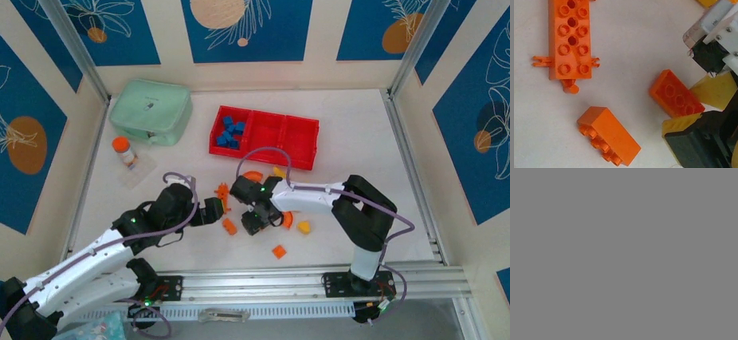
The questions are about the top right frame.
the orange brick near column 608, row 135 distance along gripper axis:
8 cm
